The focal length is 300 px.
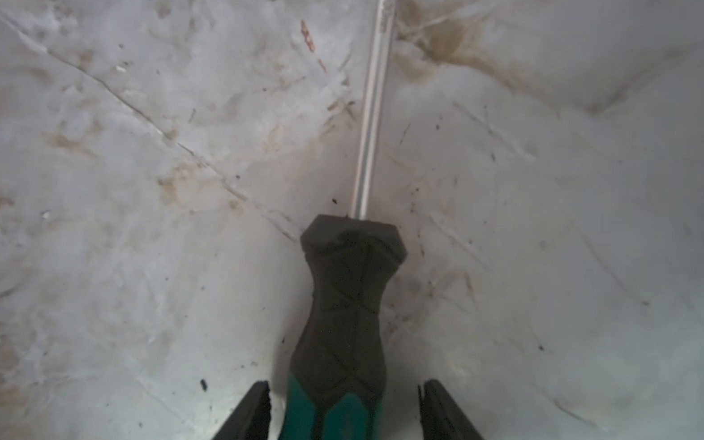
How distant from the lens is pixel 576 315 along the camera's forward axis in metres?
0.097

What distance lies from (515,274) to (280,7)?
0.108 meters

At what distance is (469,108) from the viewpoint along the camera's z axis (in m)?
0.095

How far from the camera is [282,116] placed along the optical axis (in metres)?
0.097

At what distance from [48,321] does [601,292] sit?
0.605 feet

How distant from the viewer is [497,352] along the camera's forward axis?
98 mm

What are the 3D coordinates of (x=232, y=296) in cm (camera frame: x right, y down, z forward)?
(-4.0, 2.4, 10.0)

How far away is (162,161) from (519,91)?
11.6 cm

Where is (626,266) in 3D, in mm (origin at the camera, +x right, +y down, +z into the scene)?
(86, 14, 96)

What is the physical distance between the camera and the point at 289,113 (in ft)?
0.317

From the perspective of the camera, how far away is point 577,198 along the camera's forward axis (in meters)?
0.095

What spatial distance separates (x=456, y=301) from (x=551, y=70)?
0.072 m

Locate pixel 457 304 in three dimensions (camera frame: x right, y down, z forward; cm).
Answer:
(3.4, 2.6, 9.8)

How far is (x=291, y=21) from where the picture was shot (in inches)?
3.76

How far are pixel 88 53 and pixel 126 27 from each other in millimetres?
15

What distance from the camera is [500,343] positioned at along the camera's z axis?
0.321 feet

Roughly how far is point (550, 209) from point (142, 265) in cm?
13.4

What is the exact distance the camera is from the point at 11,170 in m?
0.100
